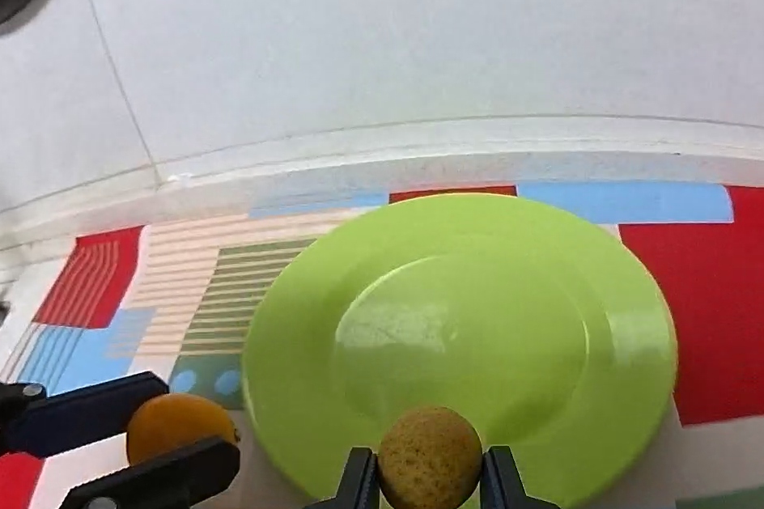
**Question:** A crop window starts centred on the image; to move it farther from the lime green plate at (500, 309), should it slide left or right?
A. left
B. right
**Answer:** A. left

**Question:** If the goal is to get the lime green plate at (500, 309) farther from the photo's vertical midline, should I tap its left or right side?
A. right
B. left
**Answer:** B. left

